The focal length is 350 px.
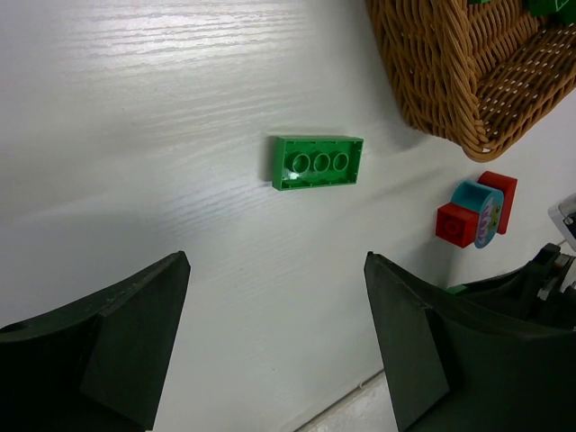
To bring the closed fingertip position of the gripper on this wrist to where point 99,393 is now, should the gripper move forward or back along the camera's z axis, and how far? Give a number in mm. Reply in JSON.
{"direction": "back", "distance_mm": 68}

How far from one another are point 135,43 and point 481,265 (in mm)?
442

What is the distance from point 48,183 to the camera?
15.8 centimetres

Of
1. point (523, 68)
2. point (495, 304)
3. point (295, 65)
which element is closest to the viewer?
point (295, 65)

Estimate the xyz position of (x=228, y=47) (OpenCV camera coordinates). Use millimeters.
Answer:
(-32, -86, 179)

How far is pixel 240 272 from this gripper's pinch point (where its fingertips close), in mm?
93

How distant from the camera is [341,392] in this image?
36.7cm

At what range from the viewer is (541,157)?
421mm

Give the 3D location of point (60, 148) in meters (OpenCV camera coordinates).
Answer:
(-0.103, -0.030, 0.155)

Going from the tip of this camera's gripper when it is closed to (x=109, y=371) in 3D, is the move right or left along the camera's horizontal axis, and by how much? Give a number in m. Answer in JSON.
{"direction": "left", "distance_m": 0.038}

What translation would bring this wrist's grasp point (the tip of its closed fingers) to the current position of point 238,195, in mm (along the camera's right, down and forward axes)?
(-25, -31, 65)

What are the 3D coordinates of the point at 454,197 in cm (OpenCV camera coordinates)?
(16.0, -1.8, 34.5)

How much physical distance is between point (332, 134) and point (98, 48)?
14.1cm

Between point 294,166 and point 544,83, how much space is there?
0.207 m

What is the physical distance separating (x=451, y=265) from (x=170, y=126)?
34.0cm

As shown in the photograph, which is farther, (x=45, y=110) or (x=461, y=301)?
(x=45, y=110)

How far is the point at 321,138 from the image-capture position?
222 mm

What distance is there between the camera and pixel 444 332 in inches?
2.99

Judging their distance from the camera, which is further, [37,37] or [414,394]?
[37,37]

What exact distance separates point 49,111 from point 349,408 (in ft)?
1.229

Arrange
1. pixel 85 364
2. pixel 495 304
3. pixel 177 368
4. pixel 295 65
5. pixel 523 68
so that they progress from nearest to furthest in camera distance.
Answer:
pixel 85 364
pixel 295 65
pixel 177 368
pixel 523 68
pixel 495 304

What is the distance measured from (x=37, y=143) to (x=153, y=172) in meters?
0.050

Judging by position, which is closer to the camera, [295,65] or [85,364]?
[85,364]

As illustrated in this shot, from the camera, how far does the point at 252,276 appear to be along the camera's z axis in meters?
0.243

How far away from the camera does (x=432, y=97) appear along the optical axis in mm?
223

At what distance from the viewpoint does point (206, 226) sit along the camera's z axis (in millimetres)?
209

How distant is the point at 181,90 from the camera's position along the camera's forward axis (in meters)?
0.174
